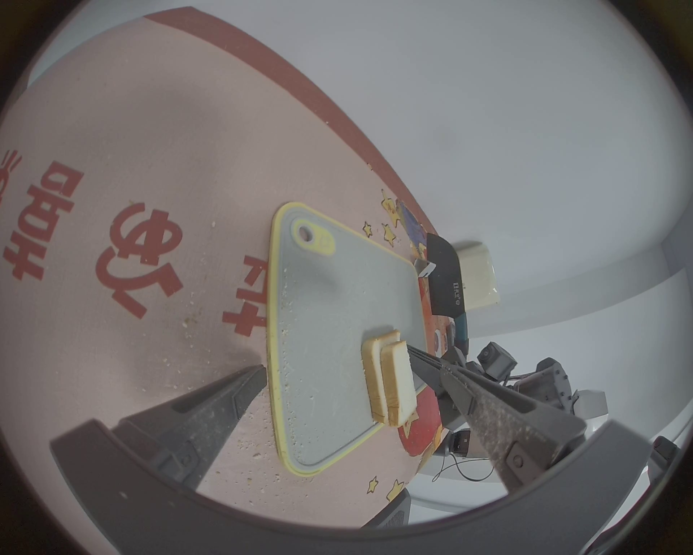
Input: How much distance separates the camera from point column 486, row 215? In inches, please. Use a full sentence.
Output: From the viewpoint of this photo, point column 486, row 215 is 20.5 in away.
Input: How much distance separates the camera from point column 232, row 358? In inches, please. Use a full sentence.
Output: From the viewpoint of this photo, point column 232, row 358 is 3.3 in away.
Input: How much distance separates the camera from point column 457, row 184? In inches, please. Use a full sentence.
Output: From the viewpoint of this photo, point column 457, row 184 is 16.8 in away.
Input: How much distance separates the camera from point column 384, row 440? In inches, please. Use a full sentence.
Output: From the viewpoint of this photo, point column 384, row 440 is 6.1 in away.
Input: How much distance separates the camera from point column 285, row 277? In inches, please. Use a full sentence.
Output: From the viewpoint of this photo, point column 285, row 277 is 4.7 in away.
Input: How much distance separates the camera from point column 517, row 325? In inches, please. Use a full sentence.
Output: From the viewpoint of this photo, point column 517, row 325 is 39.6 in away.
